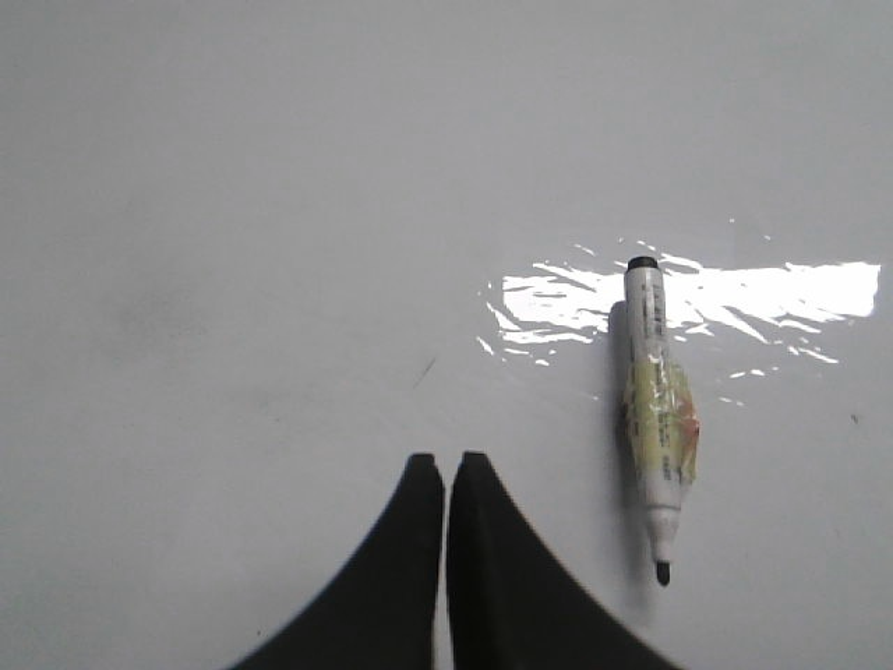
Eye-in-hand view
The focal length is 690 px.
1. I need the distance between the fingertips and the uncapped marker located at [656, 420]. Measure in centimetres. Round it. Return JSON.
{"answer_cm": 17}
